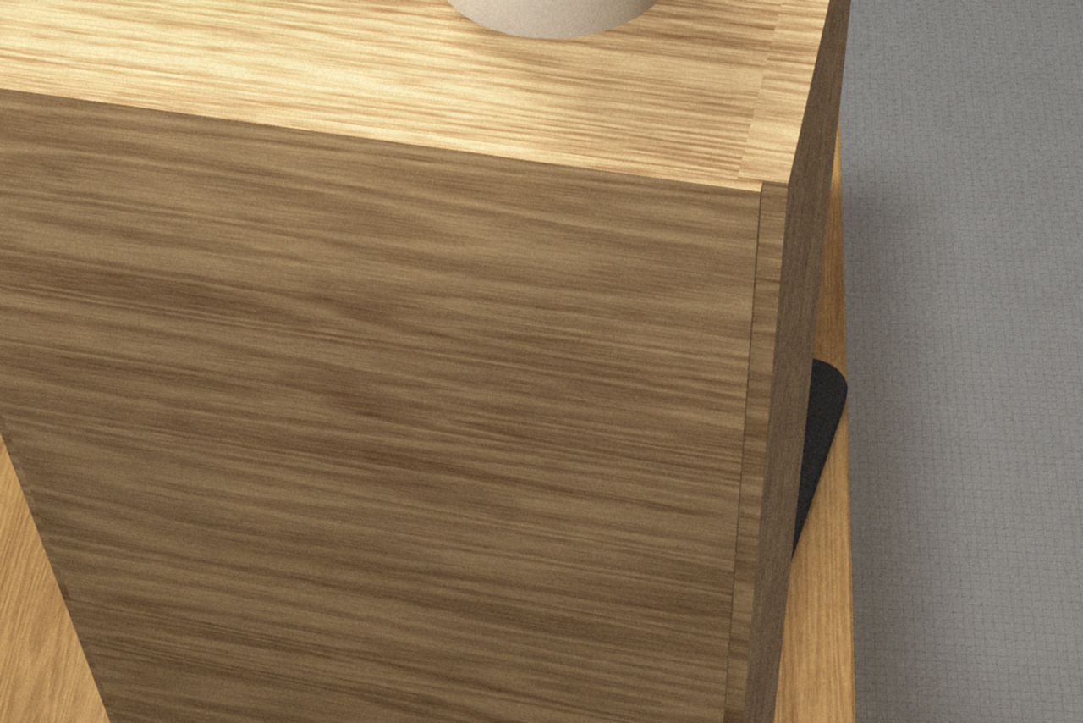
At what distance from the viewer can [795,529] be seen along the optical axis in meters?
1.164

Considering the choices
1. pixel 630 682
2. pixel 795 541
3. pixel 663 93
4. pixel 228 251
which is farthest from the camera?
pixel 795 541

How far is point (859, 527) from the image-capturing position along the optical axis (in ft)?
6.964

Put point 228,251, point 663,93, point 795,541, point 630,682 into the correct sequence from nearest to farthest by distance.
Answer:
point 663,93, point 228,251, point 630,682, point 795,541

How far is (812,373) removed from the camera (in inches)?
49.16

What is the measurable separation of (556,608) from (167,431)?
5.00 inches

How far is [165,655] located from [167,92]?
0.255 m

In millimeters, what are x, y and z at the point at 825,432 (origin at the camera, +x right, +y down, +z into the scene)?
(181, 45, 1215)

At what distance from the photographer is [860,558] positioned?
2.094 m

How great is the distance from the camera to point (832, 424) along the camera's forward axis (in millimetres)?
1219

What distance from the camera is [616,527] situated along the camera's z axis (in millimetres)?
538

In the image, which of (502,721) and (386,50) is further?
(502,721)

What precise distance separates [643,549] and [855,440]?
5.567 feet

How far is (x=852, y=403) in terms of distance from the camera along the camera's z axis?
2.244 metres

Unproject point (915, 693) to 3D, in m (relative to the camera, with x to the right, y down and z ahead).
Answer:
(0.388, 0.344, 1.976)

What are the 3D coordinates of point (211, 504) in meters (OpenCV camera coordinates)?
(-0.100, 0.043, 0.578)

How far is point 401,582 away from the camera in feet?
1.918

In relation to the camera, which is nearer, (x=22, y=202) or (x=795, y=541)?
(x=22, y=202)

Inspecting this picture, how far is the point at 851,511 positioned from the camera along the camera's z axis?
2137mm

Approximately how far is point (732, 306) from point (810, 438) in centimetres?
76.3

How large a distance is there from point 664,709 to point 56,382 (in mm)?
213

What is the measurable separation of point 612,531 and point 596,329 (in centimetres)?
8.3

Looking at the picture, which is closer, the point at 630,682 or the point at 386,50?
the point at 386,50
